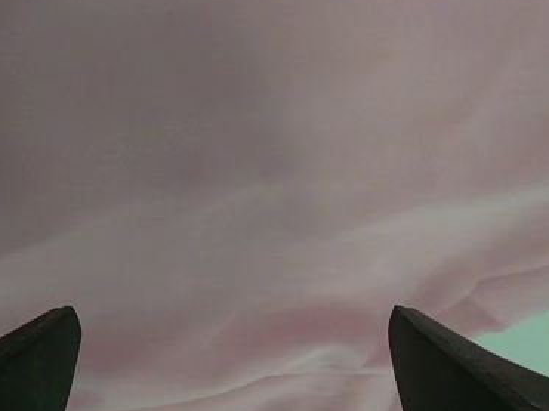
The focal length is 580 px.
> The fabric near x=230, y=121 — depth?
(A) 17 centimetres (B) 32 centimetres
A
